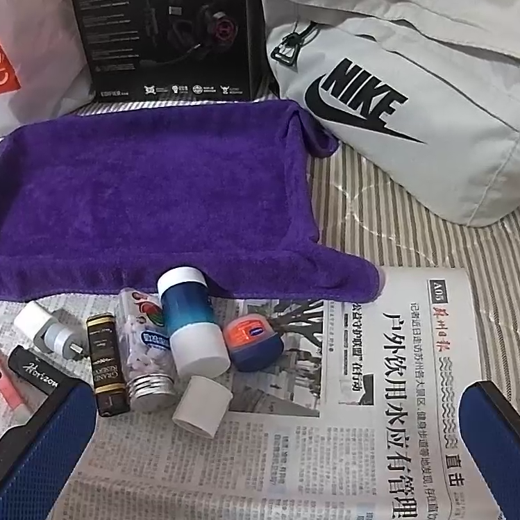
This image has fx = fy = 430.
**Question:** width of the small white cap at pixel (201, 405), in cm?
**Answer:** roughly 2.8 cm

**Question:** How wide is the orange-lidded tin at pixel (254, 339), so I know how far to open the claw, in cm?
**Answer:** roughly 3.5 cm

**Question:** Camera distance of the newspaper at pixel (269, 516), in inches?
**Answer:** 8.1 in or so.

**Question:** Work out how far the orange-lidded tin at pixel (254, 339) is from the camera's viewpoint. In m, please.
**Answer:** Around 0.274 m.

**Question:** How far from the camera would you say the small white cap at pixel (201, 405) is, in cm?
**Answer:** I'd estimate 24.1 cm.

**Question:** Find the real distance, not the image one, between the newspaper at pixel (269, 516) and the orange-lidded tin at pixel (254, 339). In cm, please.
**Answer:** My estimate is 11.4 cm.

